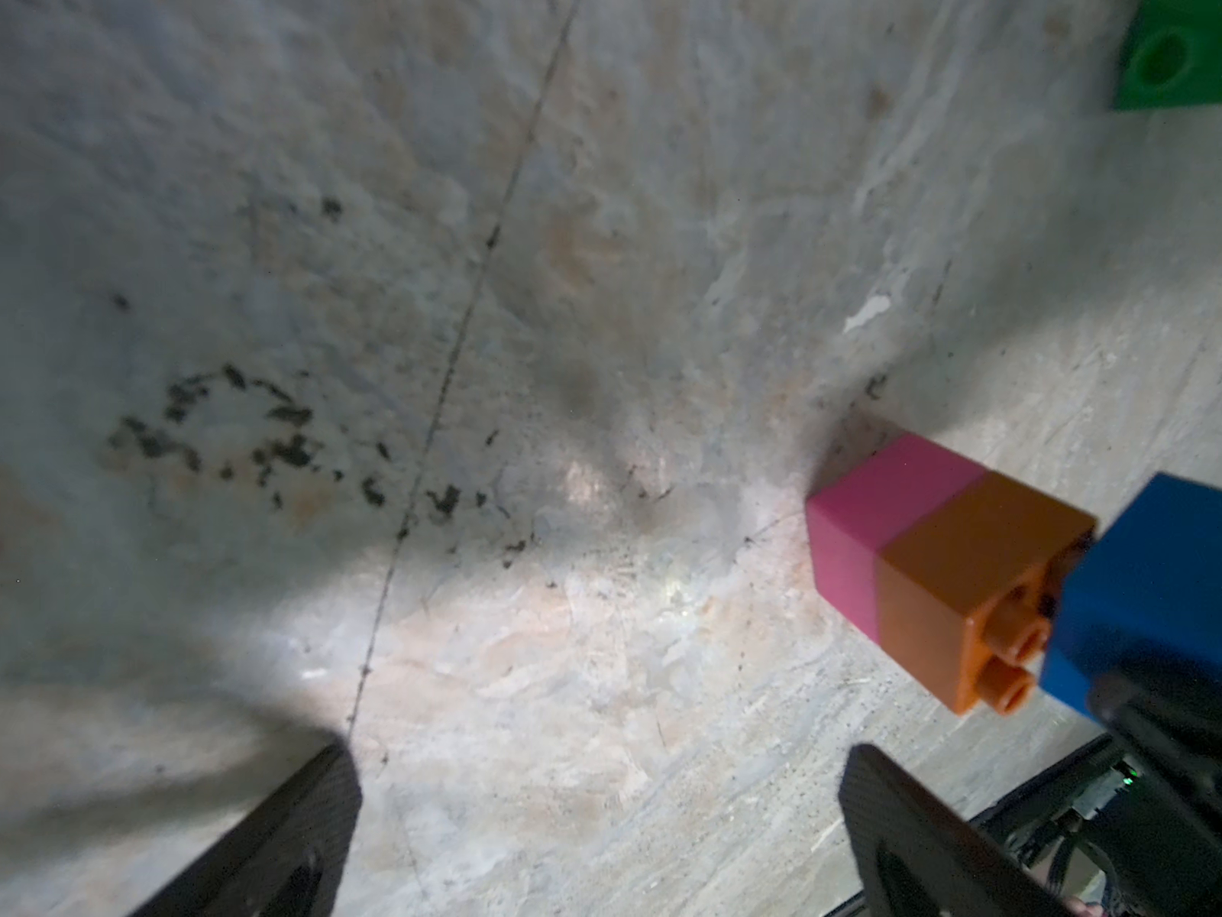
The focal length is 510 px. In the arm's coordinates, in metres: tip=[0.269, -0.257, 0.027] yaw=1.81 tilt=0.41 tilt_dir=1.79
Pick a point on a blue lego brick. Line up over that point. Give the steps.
Blue lego brick: pixel (1205, 584)
Going straight down, the gripper lands at: (563, 677)
Error right in the image ≈ 0.094 m
Error up in the image ≈ 0.033 m
Image right, in the arm's axes = (cos(yaw), sin(yaw)) = (cos(1.81), sin(1.81)) = (-0.237, 0.972)
Image up, in the arm's axes = (-sin(yaw), cos(yaw)) = (-0.972, -0.237)
Move = error right * image right + error up * image up = 0.094 * (-0.237, 0.972) + 0.033 * (-0.972, -0.237) = (-0.054, 0.084) m
Goal = tip + move = (0.269, -0.257) + (-0.054, 0.084) = (0.215, -0.173) m
Length of the move = sqrt((-0.054)^2 + 0.084^2) = 0.100 m
Lined up already (within 0.02 m)? 0.100 >= 0.02, so no
